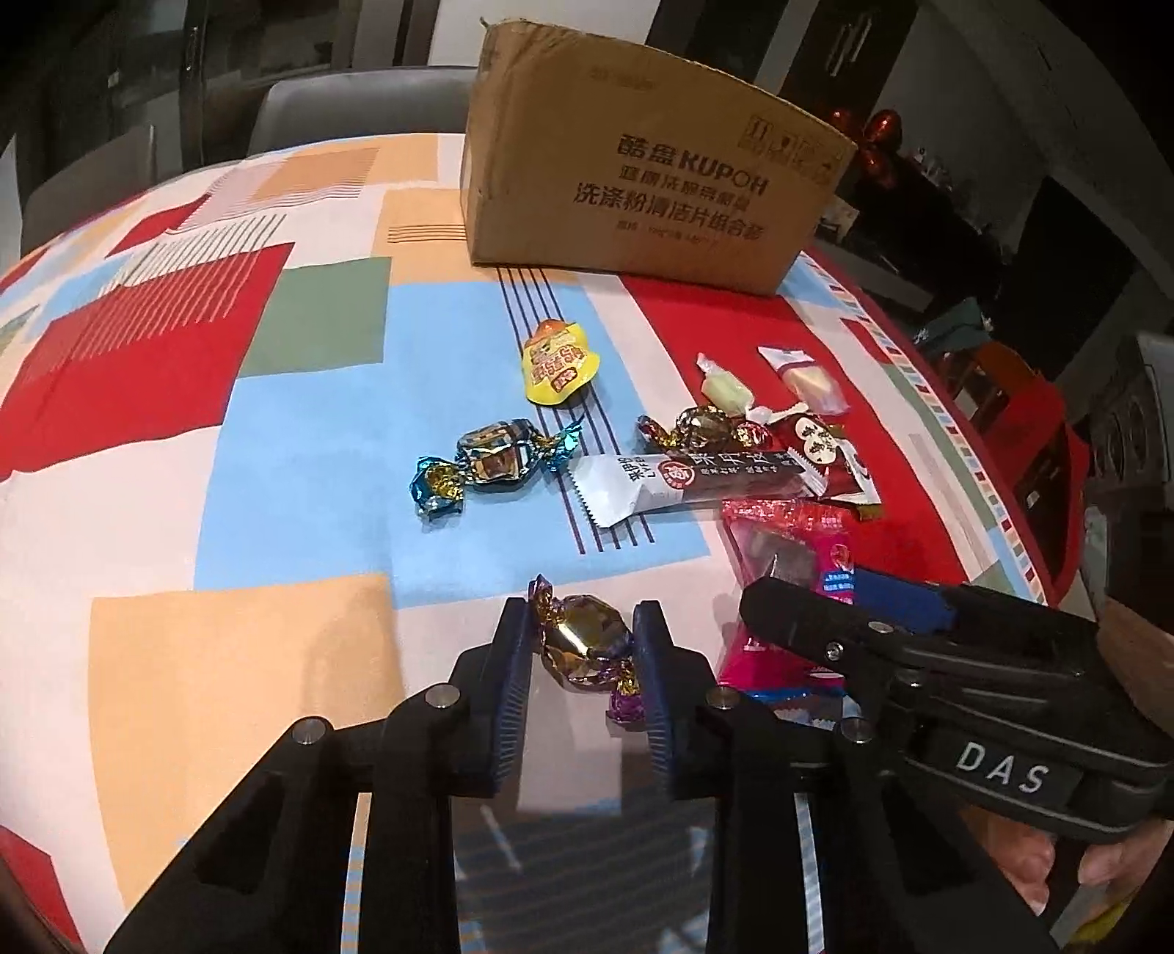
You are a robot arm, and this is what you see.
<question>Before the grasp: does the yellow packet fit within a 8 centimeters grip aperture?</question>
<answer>yep</answer>
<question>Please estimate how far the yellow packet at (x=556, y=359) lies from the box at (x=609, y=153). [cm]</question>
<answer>13</answer>
